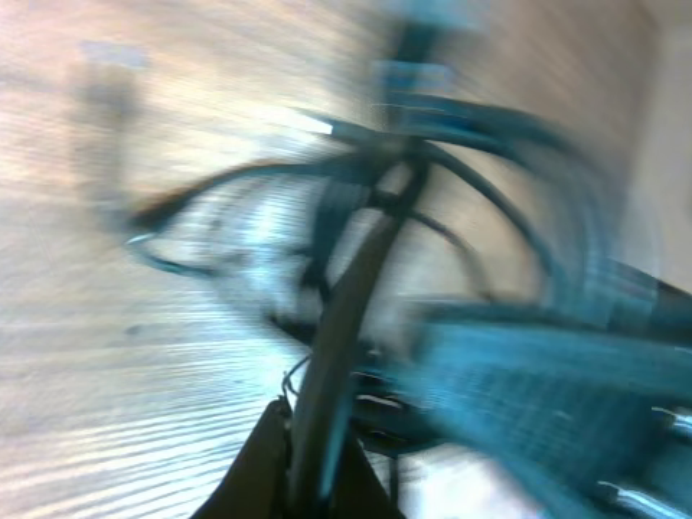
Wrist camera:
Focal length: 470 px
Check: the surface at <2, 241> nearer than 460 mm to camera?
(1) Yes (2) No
(1) Yes
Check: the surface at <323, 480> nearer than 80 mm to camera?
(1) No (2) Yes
(2) Yes
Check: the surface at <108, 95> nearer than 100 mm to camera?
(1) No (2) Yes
(1) No
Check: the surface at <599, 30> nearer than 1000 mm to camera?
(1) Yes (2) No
(1) Yes
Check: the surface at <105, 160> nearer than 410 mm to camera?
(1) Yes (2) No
(1) Yes
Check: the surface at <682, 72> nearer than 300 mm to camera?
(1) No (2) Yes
(1) No
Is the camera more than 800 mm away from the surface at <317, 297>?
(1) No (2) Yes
(1) No
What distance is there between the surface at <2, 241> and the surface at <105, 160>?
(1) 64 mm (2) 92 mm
(1) 64 mm
